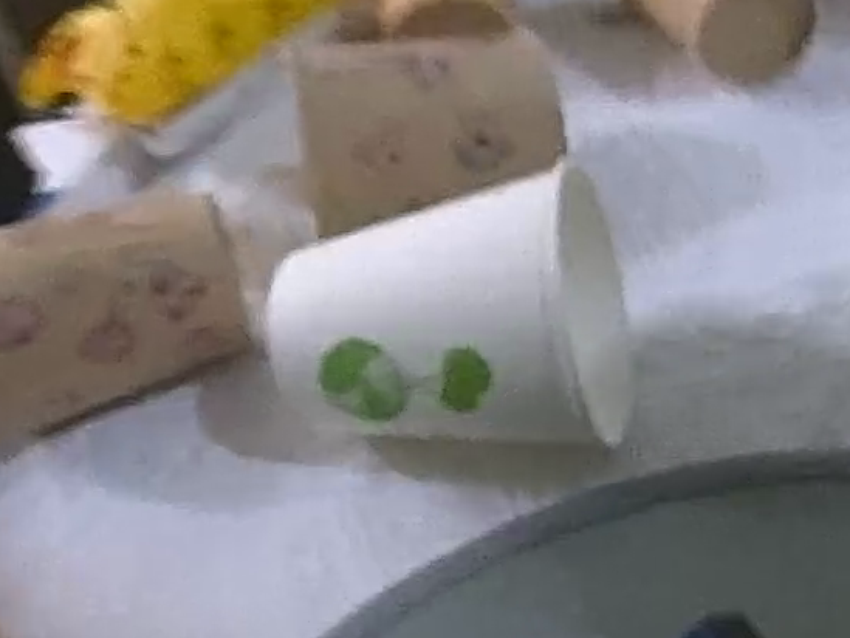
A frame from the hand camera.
Give me the width of the white paper cup at [476, 315], please. Tell me briefly.
That'd be about 6.2 centimeters.
distance camera the white paper cup at [476, 315]
Tell me briefly.
Approximately 23.4 centimeters.
